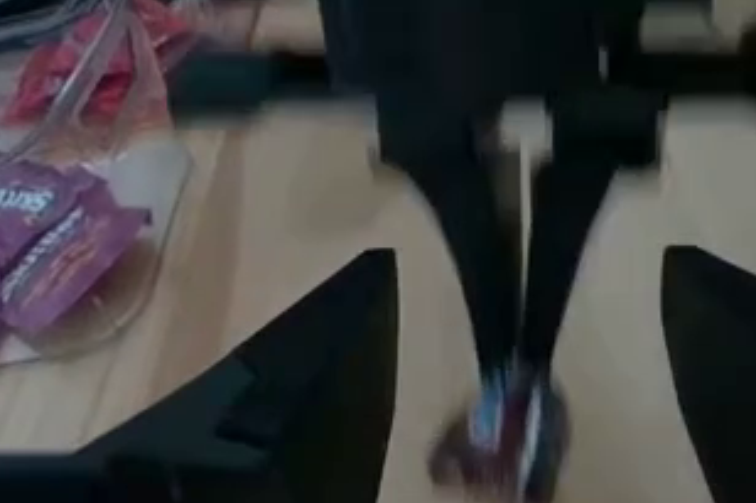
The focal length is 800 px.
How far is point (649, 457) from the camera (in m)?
0.255
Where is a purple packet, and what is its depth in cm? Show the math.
Position in the image: (57, 273)
Opposite edges: (9, 323), (118, 207)
Apparent size = √((118 − 9)² + (323 − 207)²) = 159 px
Real size ≈ 7.0 cm
Depth = focal length × real size ÷ apparent size = 800 × 7.0 ÷ 159 = 35.2 cm
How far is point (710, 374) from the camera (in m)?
0.089
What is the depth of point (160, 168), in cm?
43.9
